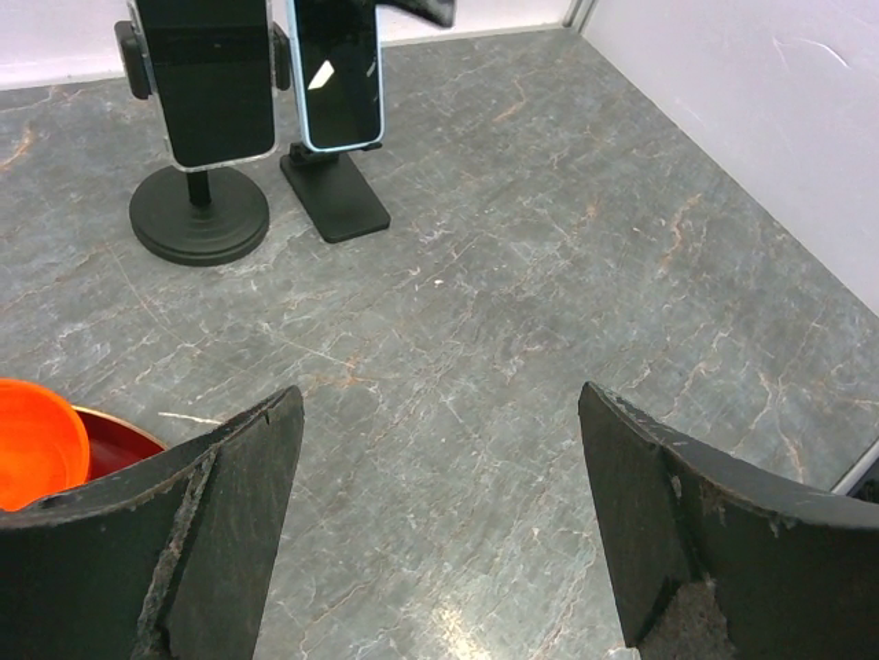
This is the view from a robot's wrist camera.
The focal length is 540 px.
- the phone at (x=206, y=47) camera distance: 12.2 inches.
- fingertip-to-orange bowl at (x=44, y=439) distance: 11.8 inches.
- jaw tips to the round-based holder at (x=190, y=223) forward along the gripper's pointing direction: 10.8 inches.
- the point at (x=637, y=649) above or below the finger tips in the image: Below.
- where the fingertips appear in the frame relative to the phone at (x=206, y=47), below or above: Below.
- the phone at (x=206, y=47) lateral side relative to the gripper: Left.
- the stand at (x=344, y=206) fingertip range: 15.9 inches.
